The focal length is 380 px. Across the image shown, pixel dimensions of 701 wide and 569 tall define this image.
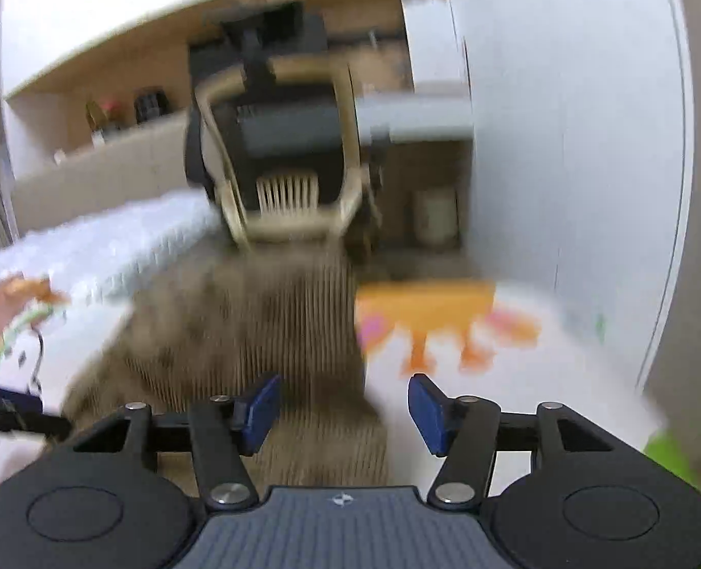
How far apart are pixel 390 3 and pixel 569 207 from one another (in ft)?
4.994

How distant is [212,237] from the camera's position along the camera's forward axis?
3.561 feet

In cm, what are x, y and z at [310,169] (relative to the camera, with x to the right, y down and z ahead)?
(-11.8, -34.3, 109.5)

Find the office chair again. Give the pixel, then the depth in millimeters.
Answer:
(281, 150), 1081 millimeters

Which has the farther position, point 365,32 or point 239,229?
point 365,32

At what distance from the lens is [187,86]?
1.700 m

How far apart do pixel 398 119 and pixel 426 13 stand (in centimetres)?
50.7

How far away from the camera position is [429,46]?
1.292 metres

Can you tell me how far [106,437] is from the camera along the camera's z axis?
71mm

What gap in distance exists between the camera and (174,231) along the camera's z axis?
3.002ft

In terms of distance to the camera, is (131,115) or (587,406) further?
(131,115)

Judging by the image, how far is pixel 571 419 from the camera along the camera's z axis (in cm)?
7.8

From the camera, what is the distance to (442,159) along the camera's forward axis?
1.768 meters

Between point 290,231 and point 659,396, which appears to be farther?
point 290,231

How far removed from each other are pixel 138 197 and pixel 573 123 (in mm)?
1610

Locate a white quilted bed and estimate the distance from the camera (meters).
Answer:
[133,242], 0.825 meters

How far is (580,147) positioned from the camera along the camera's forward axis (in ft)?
1.883

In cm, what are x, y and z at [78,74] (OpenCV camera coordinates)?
(-155.3, -121.8, 150.4)

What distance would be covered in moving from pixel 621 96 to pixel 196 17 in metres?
1.741
